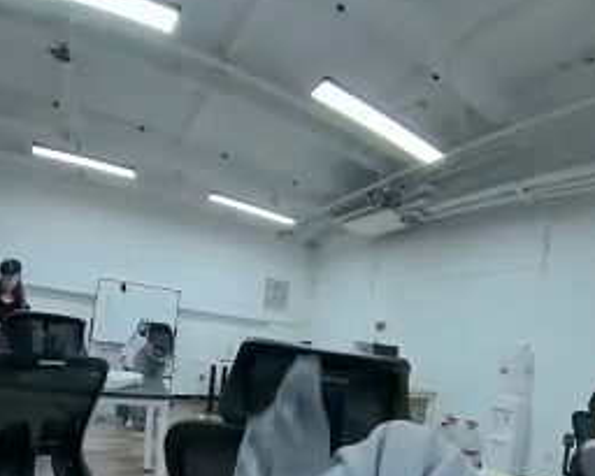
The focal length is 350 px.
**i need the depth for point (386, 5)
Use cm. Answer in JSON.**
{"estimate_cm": 264.3}

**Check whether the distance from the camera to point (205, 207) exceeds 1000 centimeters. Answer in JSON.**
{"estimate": false}

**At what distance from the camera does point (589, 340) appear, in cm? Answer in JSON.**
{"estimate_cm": 239.8}

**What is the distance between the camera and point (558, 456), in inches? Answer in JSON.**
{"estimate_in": 87.6}

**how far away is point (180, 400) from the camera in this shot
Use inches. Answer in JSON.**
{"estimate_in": 195.4}

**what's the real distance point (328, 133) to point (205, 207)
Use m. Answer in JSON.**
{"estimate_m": 2.570}

